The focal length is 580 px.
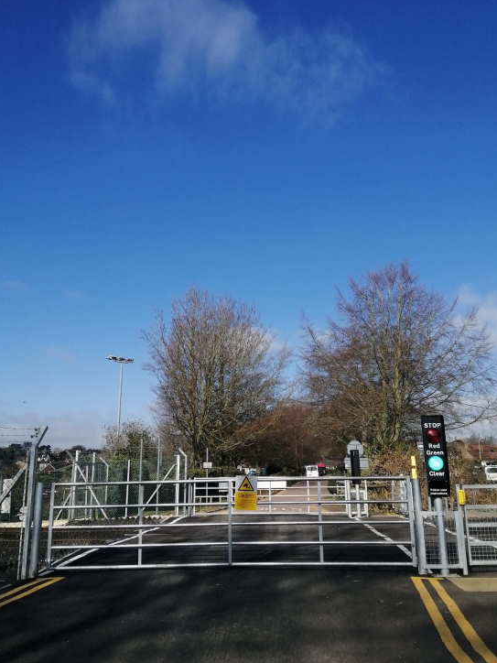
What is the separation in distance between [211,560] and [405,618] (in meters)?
5.10

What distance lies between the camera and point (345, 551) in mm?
11710

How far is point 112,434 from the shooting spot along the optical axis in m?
49.1

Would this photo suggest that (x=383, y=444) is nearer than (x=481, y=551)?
No

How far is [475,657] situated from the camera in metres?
5.28

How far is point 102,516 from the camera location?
69.5 ft

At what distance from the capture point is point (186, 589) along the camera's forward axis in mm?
8413

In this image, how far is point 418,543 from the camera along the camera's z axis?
912 cm

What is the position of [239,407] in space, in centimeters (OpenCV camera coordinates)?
(-60, 505, 3839)

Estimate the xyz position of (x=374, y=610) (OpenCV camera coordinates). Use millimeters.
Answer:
(1547, 3417, 7037)

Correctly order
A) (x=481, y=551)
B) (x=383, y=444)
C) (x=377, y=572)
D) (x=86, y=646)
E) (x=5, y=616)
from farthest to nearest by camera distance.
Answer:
(x=383, y=444), (x=481, y=551), (x=377, y=572), (x=5, y=616), (x=86, y=646)

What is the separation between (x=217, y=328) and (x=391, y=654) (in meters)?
32.8

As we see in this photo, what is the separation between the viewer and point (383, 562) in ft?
31.4

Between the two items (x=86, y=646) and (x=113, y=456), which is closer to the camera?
(x=86, y=646)

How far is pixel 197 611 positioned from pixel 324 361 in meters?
26.2

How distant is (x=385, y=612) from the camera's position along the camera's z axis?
6.95 meters

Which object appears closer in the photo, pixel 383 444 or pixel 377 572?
pixel 377 572

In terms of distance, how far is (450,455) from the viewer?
25443 millimetres

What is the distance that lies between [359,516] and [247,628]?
12.9 meters

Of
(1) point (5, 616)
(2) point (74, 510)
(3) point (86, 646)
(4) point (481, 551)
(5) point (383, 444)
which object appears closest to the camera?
(3) point (86, 646)

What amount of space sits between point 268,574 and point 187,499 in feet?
51.1

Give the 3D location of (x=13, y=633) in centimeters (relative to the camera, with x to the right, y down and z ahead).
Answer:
(-262, 336, 645)

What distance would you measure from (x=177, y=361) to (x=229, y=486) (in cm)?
2715
